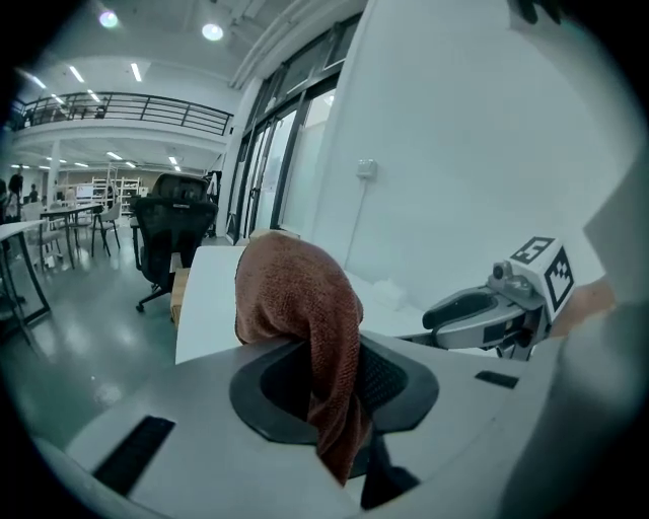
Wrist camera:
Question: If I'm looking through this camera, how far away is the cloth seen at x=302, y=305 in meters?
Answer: 0.083 meters

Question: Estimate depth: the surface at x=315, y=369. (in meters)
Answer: 0.084 meters

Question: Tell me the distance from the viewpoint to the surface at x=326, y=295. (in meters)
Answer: 0.084 meters

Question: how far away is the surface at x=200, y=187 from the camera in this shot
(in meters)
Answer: 0.728 meters

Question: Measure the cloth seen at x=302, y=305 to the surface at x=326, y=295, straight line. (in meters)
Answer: 0.014 meters

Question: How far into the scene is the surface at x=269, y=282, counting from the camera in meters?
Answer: 0.093 meters

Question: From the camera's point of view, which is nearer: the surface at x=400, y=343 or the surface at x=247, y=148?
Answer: the surface at x=400, y=343

